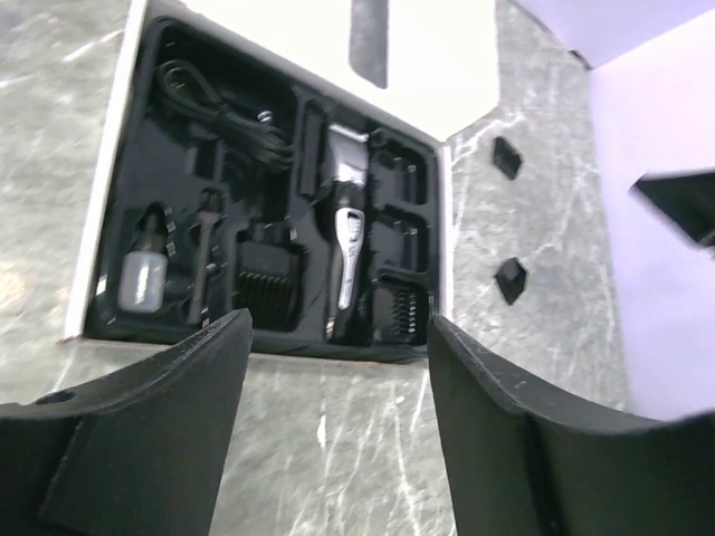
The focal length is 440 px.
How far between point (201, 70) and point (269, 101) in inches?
2.03

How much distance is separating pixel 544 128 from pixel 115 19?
1.941 ft

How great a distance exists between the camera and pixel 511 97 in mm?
622

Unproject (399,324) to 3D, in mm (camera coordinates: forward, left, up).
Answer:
(351, -35, -43)

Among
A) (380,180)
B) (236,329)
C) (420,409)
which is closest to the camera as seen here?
(236,329)

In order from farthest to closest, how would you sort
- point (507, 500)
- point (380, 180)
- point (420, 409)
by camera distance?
point (420, 409) > point (380, 180) > point (507, 500)

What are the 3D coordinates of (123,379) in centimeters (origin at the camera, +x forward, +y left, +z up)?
(8.6, 4.6, -2.2)

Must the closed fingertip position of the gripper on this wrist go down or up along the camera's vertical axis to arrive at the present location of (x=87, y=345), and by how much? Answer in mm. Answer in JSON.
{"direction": "down", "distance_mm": 27}

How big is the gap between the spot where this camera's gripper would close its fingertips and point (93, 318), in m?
0.14

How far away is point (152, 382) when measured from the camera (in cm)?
8.5

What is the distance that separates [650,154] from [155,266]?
828mm

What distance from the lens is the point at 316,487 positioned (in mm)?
335

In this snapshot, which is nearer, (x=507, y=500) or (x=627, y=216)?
(x=507, y=500)

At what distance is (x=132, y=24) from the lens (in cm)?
24.5

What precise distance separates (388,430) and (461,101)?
0.30 metres

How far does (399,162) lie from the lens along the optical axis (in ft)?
1.28

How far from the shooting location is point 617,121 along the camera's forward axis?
80.1 cm

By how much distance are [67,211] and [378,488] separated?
31.4cm

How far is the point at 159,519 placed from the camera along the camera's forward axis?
84mm

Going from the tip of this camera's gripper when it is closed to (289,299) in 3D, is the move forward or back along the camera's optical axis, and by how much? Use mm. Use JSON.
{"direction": "forward", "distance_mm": 144}

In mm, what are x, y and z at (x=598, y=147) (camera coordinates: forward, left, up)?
(790, -442, 224)

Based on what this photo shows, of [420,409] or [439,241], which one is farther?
[420,409]

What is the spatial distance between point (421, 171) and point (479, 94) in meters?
0.08

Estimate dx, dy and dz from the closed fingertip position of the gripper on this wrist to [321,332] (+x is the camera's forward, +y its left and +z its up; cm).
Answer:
(14.9, 1.8, -2.4)

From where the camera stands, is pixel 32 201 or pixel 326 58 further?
pixel 326 58

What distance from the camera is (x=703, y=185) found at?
33.0 cm

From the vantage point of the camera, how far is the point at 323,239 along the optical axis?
0.32 m
